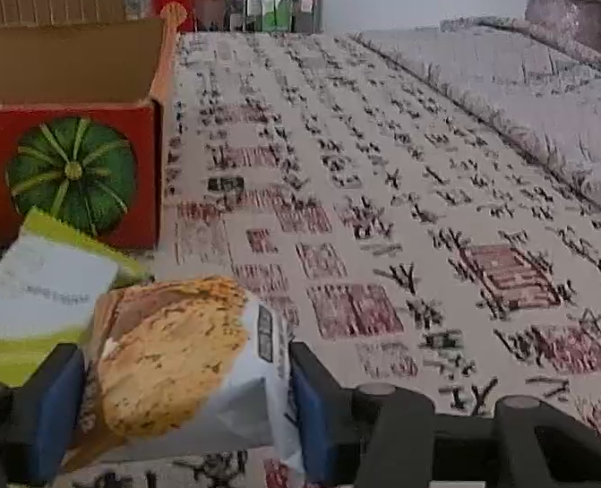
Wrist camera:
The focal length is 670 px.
Question: Depth check: is the green packet at pixel column 29, row 309 in front of the spot at pixel column 249, row 341 from the camera's point of view?
A) Yes
B) No
Answer: B) No

Question: Depth check: is the spot at pixel column 558, row 328 in front of the spot at pixel column 442, row 208 from the camera's point of view?
A) No
B) Yes
Answer: B) Yes

Question: Depth check: is the spot at pixel column 359, row 58 in front of the spot at pixel column 270, row 157 from the camera's point of view?
A) No
B) Yes
Answer: A) No

Question: Depth check: is the spot at pixel column 169, row 251 in front of the spot at pixel column 442, row 78 from the camera's point of view?
A) No
B) Yes
Answer: B) Yes

